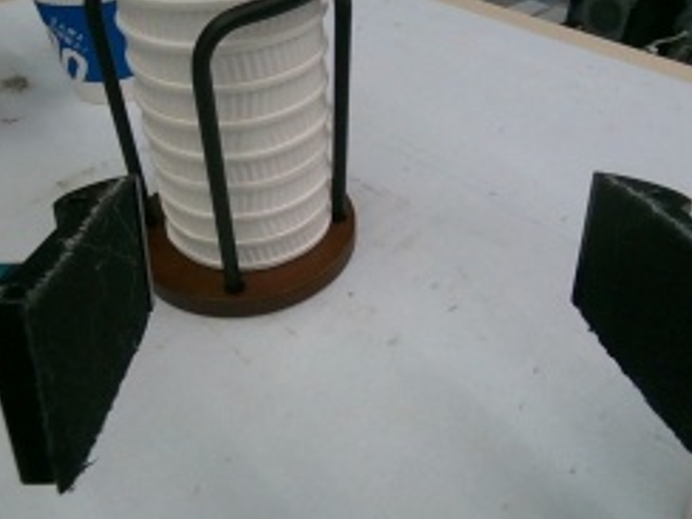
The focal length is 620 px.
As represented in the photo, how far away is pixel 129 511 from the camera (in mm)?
198

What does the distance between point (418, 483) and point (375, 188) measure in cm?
16.7

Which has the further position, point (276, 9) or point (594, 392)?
point (594, 392)

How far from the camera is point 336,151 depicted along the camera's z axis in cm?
26.6

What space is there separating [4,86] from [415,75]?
0.29 m

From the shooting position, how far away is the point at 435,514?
20.0 cm

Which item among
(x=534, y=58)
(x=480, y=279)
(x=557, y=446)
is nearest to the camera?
(x=557, y=446)

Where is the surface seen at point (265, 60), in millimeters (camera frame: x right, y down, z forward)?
(-28, -68, 208)

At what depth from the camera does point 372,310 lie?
0.867 ft

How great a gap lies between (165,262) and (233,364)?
60 millimetres

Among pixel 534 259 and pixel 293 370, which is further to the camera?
pixel 534 259

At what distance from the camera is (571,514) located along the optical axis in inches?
7.90

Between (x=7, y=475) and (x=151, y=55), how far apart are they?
15.2 cm

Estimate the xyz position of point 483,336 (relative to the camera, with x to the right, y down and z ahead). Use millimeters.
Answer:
(56, 31, 255)

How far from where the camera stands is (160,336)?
0.25 metres

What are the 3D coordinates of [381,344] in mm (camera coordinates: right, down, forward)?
(14, 34, 251)

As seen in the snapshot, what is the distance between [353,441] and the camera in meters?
0.22

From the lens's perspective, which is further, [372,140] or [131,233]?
[372,140]

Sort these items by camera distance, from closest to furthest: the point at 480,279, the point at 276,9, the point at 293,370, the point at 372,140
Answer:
the point at 276,9, the point at 293,370, the point at 480,279, the point at 372,140

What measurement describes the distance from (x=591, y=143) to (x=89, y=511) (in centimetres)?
31.8

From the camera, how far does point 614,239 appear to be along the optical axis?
98mm

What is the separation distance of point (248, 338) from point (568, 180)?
0.20 meters

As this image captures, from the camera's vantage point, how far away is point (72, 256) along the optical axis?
78mm
